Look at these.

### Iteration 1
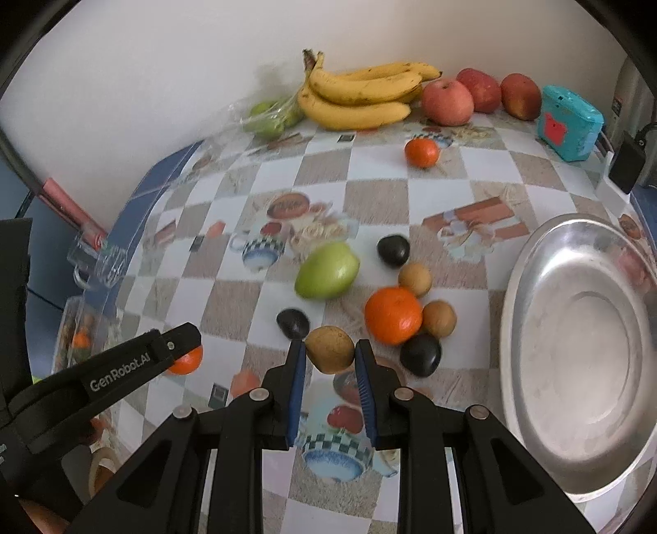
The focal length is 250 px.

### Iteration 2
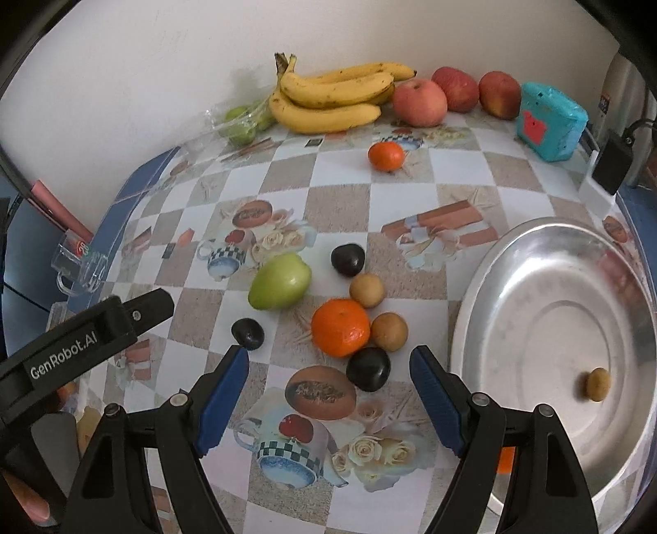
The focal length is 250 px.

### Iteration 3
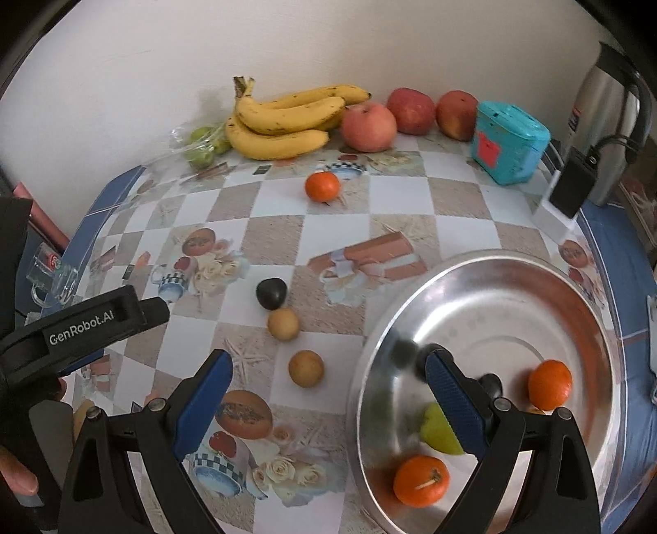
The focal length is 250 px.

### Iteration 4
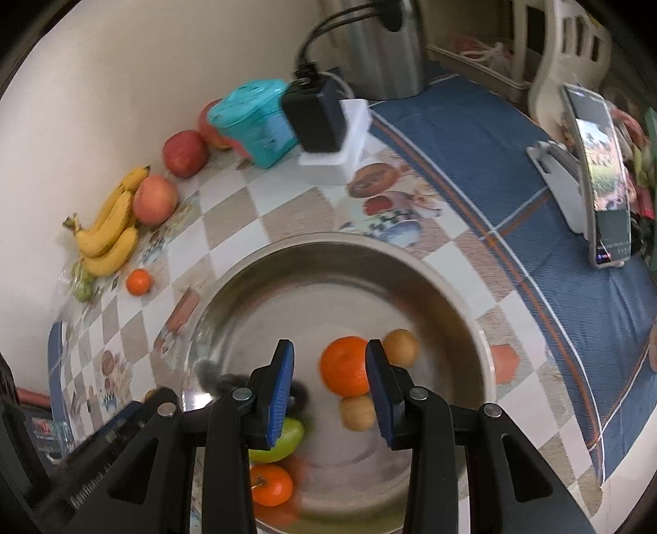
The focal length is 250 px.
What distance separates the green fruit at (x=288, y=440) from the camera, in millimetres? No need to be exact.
Roughly 143 millimeters.
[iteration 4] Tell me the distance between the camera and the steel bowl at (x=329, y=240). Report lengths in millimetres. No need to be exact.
Roughly 178 millimeters.
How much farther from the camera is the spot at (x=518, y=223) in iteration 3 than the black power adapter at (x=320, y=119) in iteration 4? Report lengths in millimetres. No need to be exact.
40 millimeters.
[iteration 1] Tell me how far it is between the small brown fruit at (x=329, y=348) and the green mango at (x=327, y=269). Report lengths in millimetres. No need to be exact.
Roughly 76 millimeters.
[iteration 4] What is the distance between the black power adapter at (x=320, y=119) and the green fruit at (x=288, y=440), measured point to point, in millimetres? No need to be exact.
Roughly 238 millimeters.
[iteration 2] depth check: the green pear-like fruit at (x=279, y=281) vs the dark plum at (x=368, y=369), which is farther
The green pear-like fruit.
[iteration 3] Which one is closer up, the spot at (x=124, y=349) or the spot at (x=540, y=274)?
The spot at (x=540, y=274).
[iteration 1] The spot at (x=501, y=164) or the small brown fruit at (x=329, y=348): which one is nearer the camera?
The small brown fruit at (x=329, y=348).
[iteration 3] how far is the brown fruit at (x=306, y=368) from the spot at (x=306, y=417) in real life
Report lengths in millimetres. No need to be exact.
Roughly 41 millimeters.
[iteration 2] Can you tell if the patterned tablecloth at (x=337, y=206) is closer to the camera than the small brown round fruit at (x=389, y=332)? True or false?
False.
